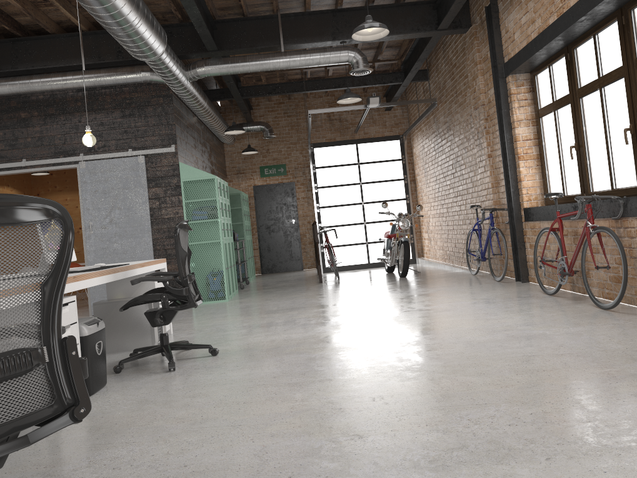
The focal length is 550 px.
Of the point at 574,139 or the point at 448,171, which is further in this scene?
the point at 448,171

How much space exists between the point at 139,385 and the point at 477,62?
6.22 meters

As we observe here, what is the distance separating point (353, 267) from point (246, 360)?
915cm

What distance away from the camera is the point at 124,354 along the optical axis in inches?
191

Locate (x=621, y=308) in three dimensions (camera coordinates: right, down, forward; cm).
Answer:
(251, 58, 463)

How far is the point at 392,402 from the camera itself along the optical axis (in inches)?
112

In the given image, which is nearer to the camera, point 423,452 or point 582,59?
point 423,452

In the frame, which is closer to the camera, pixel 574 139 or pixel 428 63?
pixel 574 139

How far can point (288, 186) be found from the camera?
1306 centimetres

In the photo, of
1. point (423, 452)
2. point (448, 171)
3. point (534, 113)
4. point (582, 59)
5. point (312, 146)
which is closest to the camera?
point (423, 452)

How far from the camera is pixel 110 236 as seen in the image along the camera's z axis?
26.3ft

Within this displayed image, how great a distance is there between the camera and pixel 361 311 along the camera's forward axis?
5.88 m

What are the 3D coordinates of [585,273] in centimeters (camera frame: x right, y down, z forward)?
(238, 31, 495)

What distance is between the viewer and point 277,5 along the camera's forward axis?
756 centimetres

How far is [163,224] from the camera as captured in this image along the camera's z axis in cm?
805

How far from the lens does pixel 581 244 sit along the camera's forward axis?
16.4 feet

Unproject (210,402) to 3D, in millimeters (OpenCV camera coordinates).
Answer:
(-607, 915, 3157)

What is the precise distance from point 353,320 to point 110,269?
2332 mm

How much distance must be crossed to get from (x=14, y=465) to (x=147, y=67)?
6027 mm

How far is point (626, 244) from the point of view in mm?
4677

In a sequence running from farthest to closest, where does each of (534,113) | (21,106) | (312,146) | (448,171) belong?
(312,146) > (448,171) > (21,106) > (534,113)

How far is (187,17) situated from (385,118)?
20.3ft

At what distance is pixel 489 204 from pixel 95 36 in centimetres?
609
